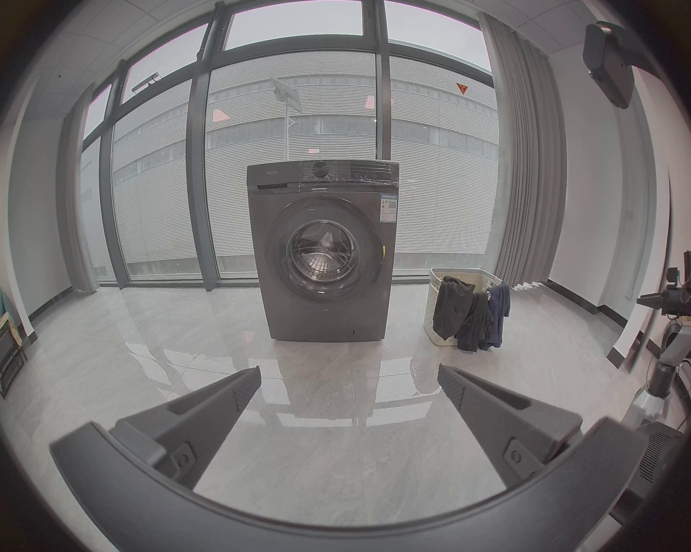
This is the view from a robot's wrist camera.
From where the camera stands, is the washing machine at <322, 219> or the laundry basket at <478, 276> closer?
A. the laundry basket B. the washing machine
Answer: B
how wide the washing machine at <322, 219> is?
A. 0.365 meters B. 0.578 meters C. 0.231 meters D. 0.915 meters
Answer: B
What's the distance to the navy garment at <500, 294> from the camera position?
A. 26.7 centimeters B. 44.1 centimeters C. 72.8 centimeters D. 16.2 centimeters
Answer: C
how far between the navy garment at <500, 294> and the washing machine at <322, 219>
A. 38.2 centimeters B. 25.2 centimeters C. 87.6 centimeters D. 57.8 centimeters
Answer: C
